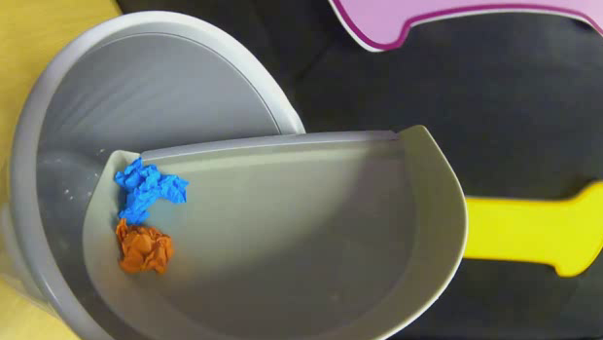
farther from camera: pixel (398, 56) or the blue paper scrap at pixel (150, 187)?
pixel (398, 56)
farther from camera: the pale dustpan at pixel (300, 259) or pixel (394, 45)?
pixel (394, 45)
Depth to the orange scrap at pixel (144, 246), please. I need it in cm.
14.3 centimeters
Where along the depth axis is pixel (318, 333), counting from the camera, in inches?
5.0 inches
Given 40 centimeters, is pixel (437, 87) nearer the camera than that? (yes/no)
yes
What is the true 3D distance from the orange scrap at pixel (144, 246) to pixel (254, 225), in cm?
6.1 centimeters
